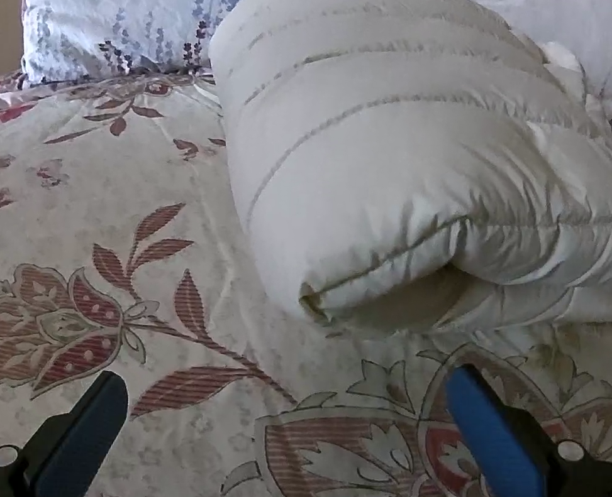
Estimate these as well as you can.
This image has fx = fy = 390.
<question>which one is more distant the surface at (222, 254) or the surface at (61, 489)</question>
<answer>The surface at (222, 254)</answer>
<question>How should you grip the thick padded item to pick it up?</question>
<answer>Pinch a fold firmly and lift slowly.</answer>
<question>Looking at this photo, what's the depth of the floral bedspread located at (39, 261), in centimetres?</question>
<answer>16 cm</answer>
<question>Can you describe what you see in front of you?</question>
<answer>I see a puffy, cream-coloured quilted item folded up on a bed with a floral cover, with a patterned pillow behind it and my two gripper fingers at the bottom edge.</answer>
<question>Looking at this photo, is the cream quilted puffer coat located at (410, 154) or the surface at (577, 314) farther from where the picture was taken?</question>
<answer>The surface at (577, 314)</answer>
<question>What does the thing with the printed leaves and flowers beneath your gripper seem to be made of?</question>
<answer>It seems to be made of woven fabric.</answer>
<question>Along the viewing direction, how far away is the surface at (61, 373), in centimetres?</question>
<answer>12 cm</answer>
